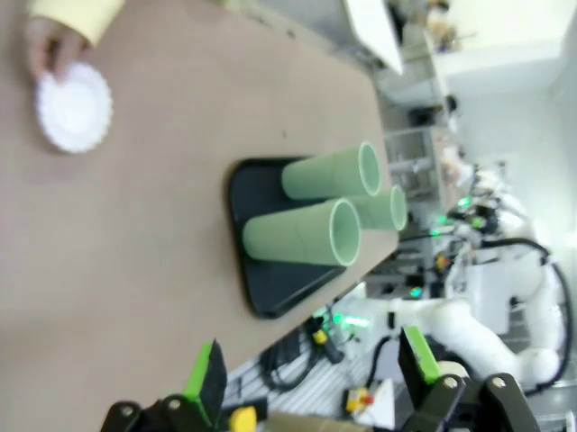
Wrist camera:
How far is the cups near (302, 234) from the surface at (460, 295), in metres? Leave out the unit. 2.248
How far is the surface at (368, 74) from the coaster near (75, 107), in metres? Leave out the unit. 3.884
How far is the surface at (297, 202) from the surface at (48, 217), in metres? Leave out the unit. 0.433
How far is the surface at (206, 95) from the surface at (458, 317), in metres? Leave out the unit. 0.802
Which is nearer to the camera, would you say: the coaster near (75, 107) or the cups near (302, 234)? coaster
Report the depth value at the surface at (206, 95). Report lengths in metres. Leave out the unit. 0.456
